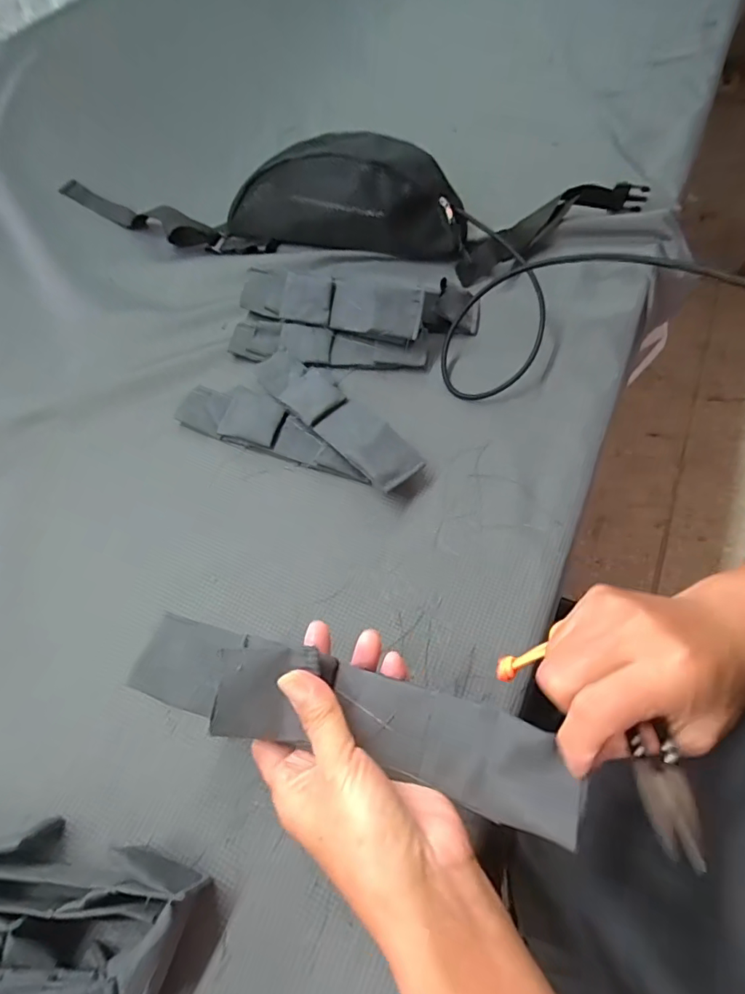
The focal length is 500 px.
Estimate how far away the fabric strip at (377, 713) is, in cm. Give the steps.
Edge pixels: (139, 655), (586, 800)
Real size: about 23.3 cm
Size in the image = sqrt((586 - 139)^2 + (800 - 655)^2) = 470 px
Distance from the camera = focal length * real size / size in the image = 500 * 23.3 / 470 = 24.8 cm
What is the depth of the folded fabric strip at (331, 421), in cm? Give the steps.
Edge pixels: (269, 358), (409, 479)
Real size: about 16.6 cm
Size in the image = sqrt((409 - 269)^2 + (479 - 358)^2) = 185 px
Distance from the camera = focal length * real size / size in the image = 500 * 16.6 / 185 = 44.9 cm
